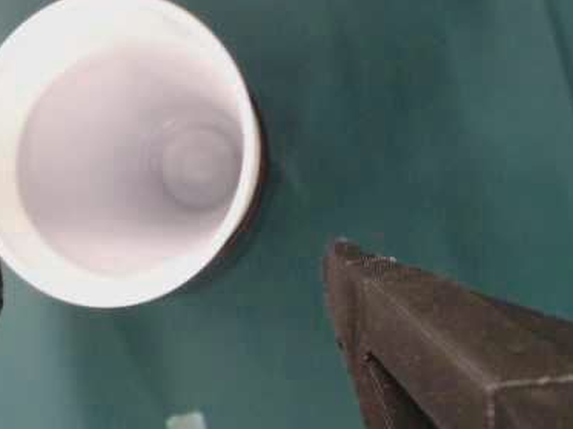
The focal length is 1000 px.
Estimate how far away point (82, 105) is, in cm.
29.2
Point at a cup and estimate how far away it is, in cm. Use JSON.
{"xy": [114, 139], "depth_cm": 31.1}
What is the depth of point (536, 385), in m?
0.090
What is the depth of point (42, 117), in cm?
28.2
